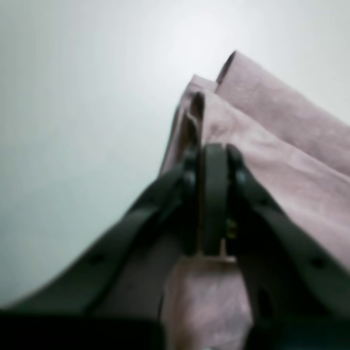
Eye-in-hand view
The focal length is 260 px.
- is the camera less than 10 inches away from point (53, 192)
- yes
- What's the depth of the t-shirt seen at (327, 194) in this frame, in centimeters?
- 15.6 centimeters
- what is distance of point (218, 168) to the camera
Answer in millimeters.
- 99 millimeters
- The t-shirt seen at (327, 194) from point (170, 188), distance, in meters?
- 0.116 meters
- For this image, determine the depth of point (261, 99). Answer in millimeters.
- 160 millimeters
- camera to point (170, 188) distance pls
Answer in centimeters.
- 9.4 centimeters
